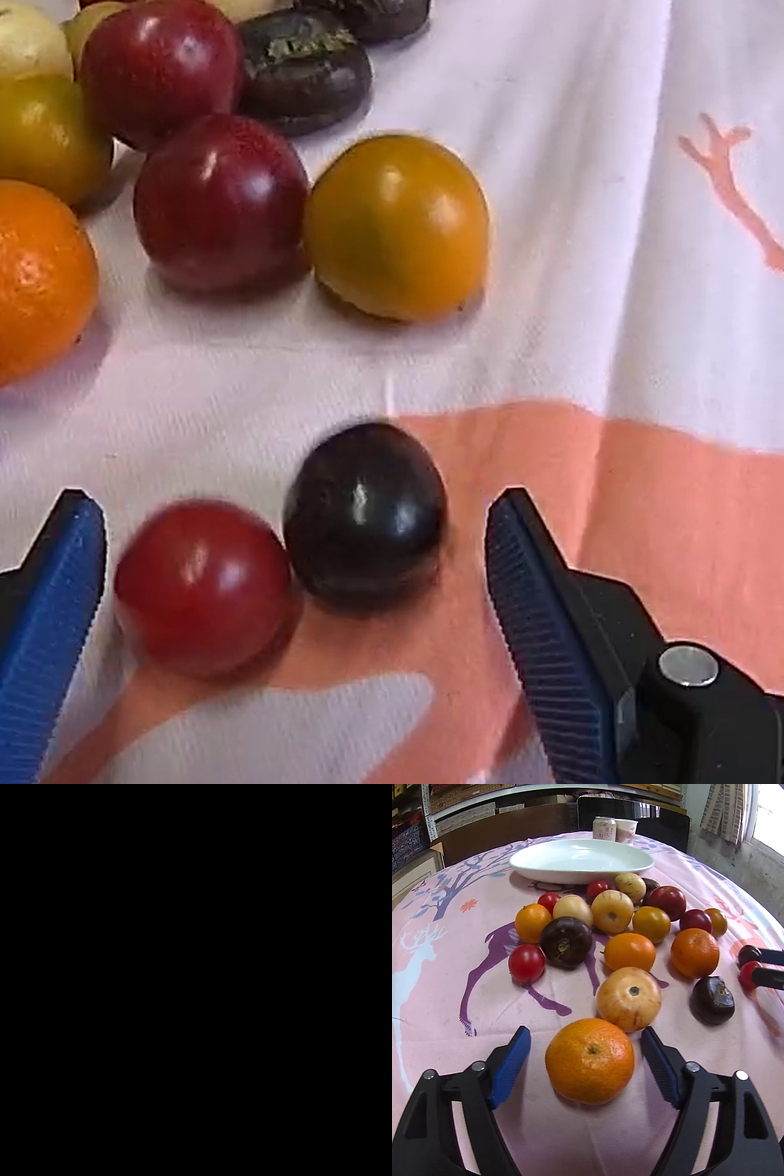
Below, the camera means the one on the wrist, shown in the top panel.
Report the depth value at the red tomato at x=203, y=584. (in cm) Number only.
11.3
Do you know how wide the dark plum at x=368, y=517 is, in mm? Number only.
26
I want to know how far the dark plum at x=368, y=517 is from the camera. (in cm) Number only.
11.7
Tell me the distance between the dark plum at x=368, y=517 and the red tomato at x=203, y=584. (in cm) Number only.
2.6
